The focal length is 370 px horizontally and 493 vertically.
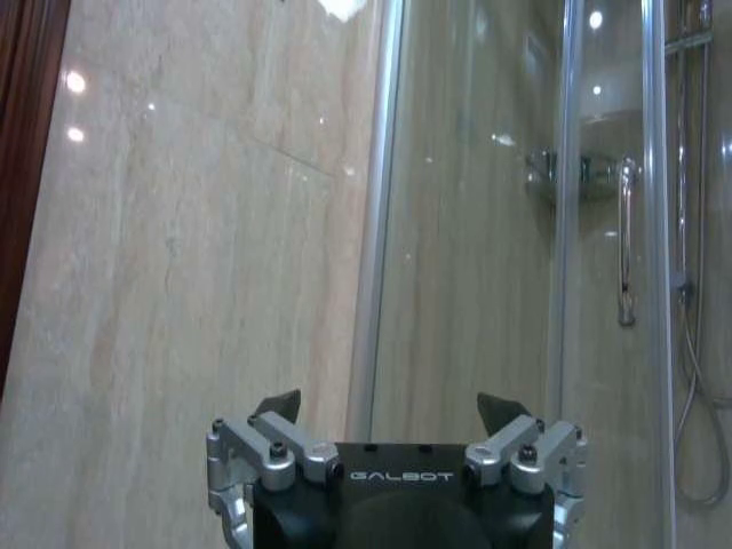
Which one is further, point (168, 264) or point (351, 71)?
point (351, 71)

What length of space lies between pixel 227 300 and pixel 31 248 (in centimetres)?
23.2

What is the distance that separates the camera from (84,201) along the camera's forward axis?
18.42 inches

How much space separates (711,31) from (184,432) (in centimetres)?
152.8

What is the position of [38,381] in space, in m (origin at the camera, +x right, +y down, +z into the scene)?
(-0.389, 0.088, 0.435)

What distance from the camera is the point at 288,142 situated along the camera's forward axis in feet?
2.169

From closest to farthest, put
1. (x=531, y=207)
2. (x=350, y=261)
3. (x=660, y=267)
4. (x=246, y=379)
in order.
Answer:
(x=660, y=267), (x=246, y=379), (x=350, y=261), (x=531, y=207)

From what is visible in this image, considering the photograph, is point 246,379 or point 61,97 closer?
point 61,97

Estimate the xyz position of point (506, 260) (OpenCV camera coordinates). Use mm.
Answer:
(416, -47, 1157)

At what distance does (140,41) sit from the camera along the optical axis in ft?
1.689

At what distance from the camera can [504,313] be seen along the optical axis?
3.736ft

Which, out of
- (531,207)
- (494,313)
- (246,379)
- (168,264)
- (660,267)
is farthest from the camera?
(531,207)

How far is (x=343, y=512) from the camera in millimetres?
119

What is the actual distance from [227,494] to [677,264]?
1292mm

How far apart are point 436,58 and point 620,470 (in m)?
0.736

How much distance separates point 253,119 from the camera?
0.619 metres

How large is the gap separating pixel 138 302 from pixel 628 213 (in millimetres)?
645

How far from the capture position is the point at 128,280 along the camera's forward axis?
49.7 centimetres

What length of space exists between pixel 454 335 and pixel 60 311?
68.4cm

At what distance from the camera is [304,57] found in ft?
2.261

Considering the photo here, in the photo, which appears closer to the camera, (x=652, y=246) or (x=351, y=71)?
(x=652, y=246)

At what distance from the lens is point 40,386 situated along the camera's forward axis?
1.433 feet

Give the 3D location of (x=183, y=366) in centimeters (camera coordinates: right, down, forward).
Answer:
(-27.2, 9.3, 53.9)
